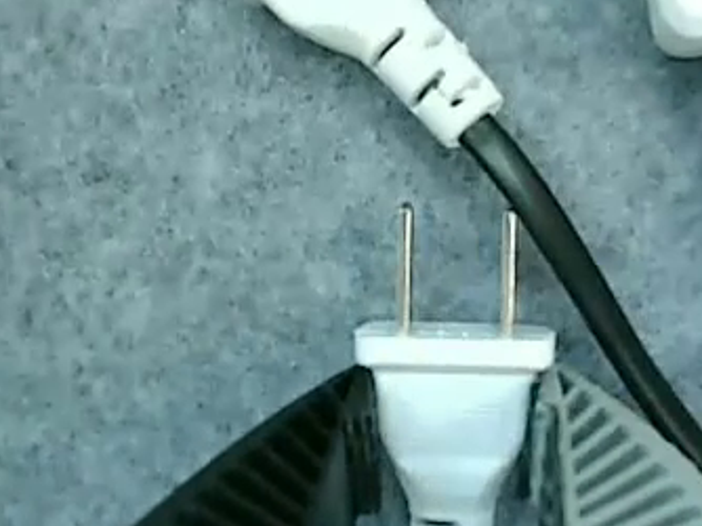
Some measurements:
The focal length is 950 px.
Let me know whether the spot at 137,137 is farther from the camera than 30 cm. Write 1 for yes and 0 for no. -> 0
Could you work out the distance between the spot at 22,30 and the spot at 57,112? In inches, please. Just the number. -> 0.6
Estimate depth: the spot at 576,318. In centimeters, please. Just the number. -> 13.8
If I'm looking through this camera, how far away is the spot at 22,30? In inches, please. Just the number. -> 6.4
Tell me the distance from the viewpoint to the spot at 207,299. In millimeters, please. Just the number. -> 154
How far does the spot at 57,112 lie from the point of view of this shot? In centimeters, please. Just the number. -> 16.1
